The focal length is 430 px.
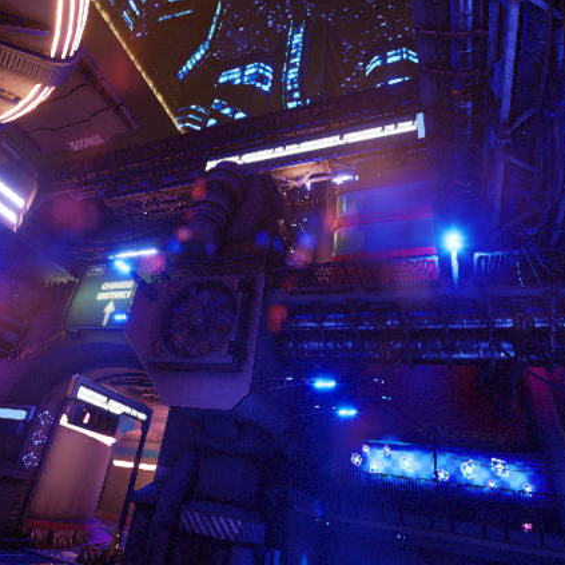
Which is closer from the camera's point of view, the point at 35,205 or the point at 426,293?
the point at 426,293

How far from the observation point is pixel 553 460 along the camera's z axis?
30.7 meters

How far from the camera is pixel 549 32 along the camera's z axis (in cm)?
933

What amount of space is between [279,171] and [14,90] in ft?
155

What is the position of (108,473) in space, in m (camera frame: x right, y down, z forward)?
(-29.07, 31.21, 70.75)

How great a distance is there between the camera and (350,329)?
1868cm

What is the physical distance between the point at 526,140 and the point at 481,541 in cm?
2101

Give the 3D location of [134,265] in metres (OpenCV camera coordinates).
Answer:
(-10.69, -1.33, 29.45)

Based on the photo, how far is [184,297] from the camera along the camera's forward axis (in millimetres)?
20184

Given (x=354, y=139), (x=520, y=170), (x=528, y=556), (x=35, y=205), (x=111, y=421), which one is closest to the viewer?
(x=520, y=170)

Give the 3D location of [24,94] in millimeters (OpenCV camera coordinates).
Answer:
(-4061, -2968, 6042)

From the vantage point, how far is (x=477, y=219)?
21.7m

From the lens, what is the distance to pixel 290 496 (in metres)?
23.1

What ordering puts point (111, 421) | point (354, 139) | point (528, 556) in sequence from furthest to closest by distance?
point (354, 139) > point (528, 556) > point (111, 421)

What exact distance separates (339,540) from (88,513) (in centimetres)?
2540

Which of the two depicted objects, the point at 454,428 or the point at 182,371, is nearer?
the point at 182,371

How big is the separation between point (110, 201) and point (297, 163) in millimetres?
28075

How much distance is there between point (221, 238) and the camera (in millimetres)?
26819

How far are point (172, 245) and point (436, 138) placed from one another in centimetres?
1935

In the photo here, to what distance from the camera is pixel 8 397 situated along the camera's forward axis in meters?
28.2

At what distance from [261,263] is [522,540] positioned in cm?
1943

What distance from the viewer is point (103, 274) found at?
30010mm

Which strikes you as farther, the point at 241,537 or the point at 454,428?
the point at 454,428
